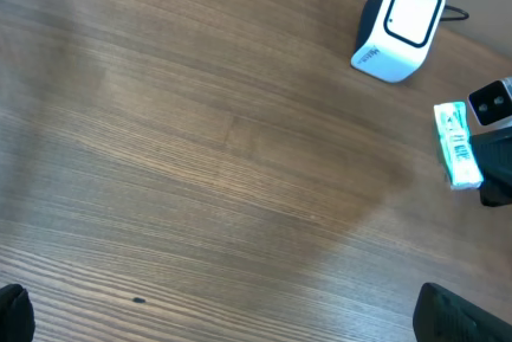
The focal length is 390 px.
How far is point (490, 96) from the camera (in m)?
0.405
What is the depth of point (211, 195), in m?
0.456
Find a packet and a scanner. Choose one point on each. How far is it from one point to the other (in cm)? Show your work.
Packet: at (455, 143), depth ~ 34.6 cm
Scanner: at (399, 26), depth ~ 50.4 cm
Gap in the image plane ~ 16.7 cm
Depth gap = 50.4 - 34.6 = 15.8 cm
Total distance = sqrt(gap in the image plane**2 + depth gap**2) = sqrt(16.7**2 + 15.8**2) = 23.0 cm
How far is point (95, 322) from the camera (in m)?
0.395
